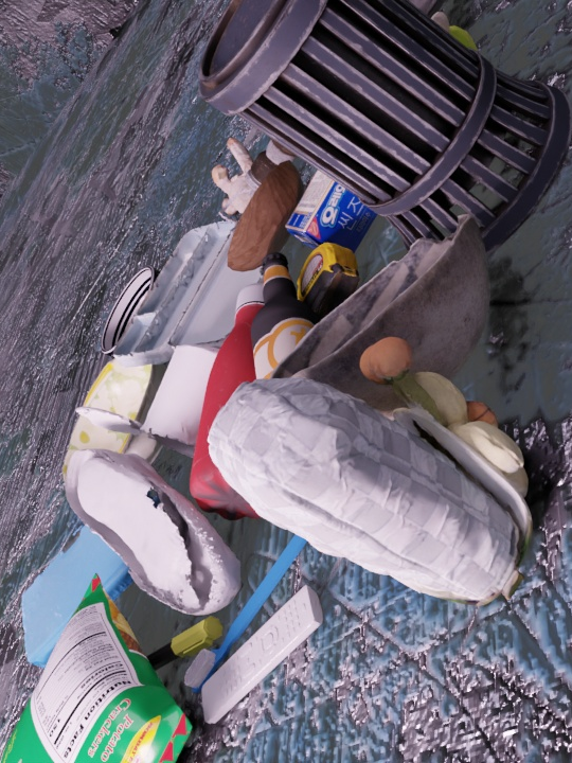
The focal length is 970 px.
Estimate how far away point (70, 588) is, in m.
0.983
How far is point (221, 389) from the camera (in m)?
0.815
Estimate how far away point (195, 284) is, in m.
1.024
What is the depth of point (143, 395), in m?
0.901
